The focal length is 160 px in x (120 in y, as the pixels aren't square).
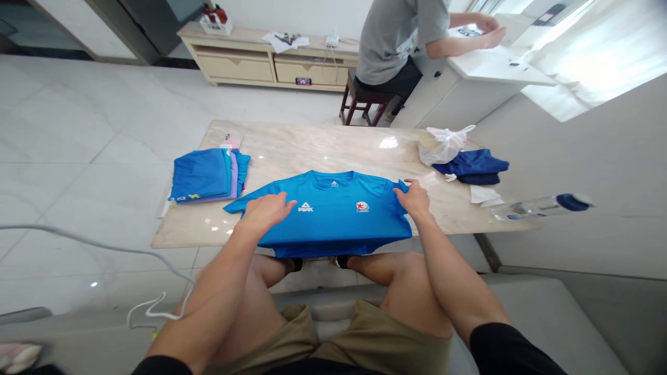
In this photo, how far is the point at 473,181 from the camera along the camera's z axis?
702 millimetres

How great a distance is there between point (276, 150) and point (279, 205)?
1.403ft

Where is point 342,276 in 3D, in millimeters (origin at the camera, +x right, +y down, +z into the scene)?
(62, 618, 853)

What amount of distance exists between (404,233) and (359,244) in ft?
0.831

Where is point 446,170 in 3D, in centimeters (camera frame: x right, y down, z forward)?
(50.2, -10.3, 70.6)

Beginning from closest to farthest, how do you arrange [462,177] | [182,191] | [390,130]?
[182,191], [462,177], [390,130]

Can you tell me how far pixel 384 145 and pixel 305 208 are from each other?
53.3cm

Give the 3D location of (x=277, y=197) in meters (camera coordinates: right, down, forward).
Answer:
(-0.124, 0.030, 0.382)

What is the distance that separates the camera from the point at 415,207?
42.1 cm

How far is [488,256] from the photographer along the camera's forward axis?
995 millimetres

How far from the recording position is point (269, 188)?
588 millimetres

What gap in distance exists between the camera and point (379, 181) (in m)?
0.644

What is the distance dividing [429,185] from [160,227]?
3.128ft

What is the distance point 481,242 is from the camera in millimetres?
1050

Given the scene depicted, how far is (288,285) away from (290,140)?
0.929 m

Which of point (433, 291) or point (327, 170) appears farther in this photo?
point (327, 170)

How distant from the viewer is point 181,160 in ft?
1.775

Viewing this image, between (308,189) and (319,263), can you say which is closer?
(308,189)

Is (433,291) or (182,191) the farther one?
(182,191)

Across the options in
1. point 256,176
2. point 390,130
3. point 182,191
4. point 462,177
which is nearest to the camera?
point 182,191

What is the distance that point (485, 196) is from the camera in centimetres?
64.1

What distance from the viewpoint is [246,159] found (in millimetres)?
627

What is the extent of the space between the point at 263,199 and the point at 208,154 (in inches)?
14.59
